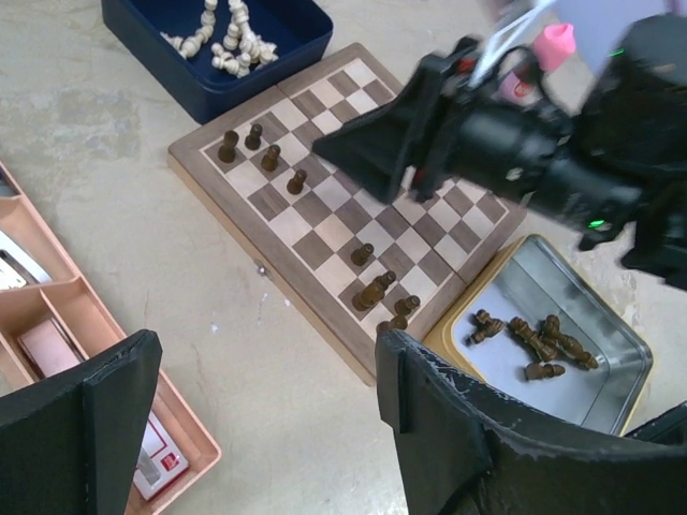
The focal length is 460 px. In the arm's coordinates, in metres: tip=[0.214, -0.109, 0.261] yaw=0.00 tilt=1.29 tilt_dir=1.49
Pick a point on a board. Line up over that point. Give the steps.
Board: pixel (434, 238)
Spot straight below the gripper: (196, 423)
Offset right in the picture ≈ 0.220 m
Offset up in the picture ≈ 0.184 m
Picture right, in the arm's axes = (cos(yaw), sin(yaw)) = (cos(0.00), sin(0.00)) = (1.000, 0.000)
Picture up, in the arm's axes = (-sin(yaw), cos(yaw)) = (0.000, 1.000)
Move = offset right · picture right + offset up · picture up = 0.220 · (1.000, 0.000) + 0.184 · (0.000, 1.000) = (0.220, 0.184) m
New position = tip + move = (0.214, -0.109) + (0.220, 0.184) = (0.434, 0.075) m
Length of the move = √(0.220² + 0.184²) = 0.287 m
Lined up before the move (within 0.02 m)? 0.287 ≥ 0.02, so no
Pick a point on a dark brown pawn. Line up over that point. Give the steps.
Dark brown pawn: pixel (229, 144)
Spot straight below the gripper: (196, 423)
Offset right in the picture ≈ 0.002 m
Offset up in the picture ≈ 0.232 m
Picture right, in the arm's axes = (cos(yaw), sin(yaw)) = (cos(0.00), sin(0.00)) = (1.000, 0.000)
Picture up, in the arm's axes = (-sin(yaw), cos(yaw)) = (0.000, 1.000)
Move = offset right · picture right + offset up · picture up = 0.002 · (1.000, 0.000) + 0.232 · (0.000, 1.000) = (0.002, 0.232) m
New position = tip + move = (0.214, -0.109) + (0.002, 0.232) = (0.216, 0.123) m
Length of the move = √(0.002² + 0.232²) = 0.232 m
Lined up before the move (within 0.02 m)? 0.232 ≥ 0.02, so no
